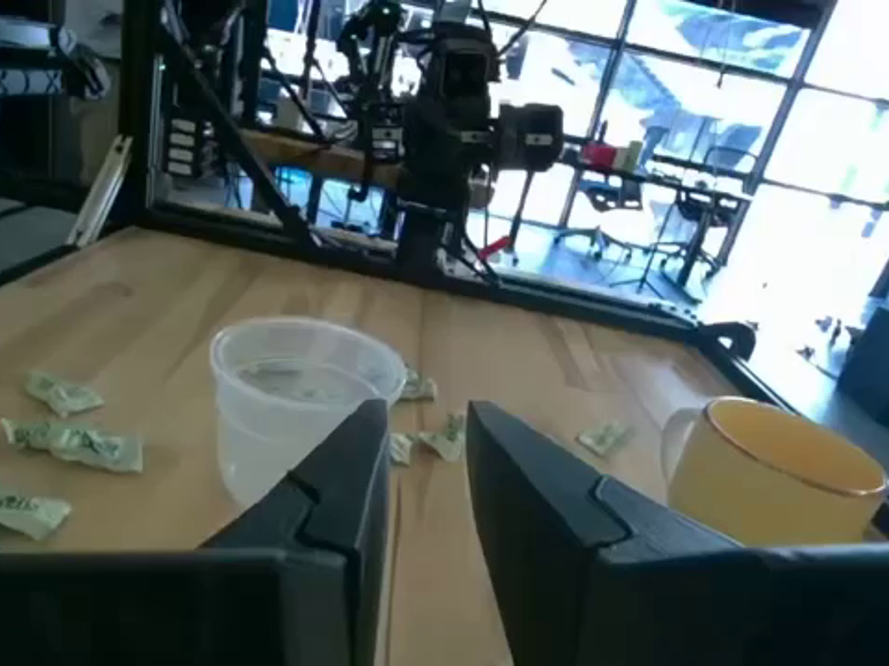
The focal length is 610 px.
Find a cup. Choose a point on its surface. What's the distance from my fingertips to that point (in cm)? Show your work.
Where the fingertips would meet: pixel (441, 433), depth ≈ 10.9 cm
Cup: pixel (771, 480), depth ≈ 28.1 cm
Forward = object depth - fingertip depth = 28.1 - 10.9 = 17.2 cm
Right of the fingertips ≈ 17.1 cm
Down from the fingertips ≈ 5.2 cm
Straight-line distance = sqrt(forward^2 + right^2 + down^2) = sqrt(17.2^2 + 17.1^2 + 5.2^2) = 24.8 cm
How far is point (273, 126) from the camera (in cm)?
180.8
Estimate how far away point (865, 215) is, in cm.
416.5
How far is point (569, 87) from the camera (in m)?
4.386
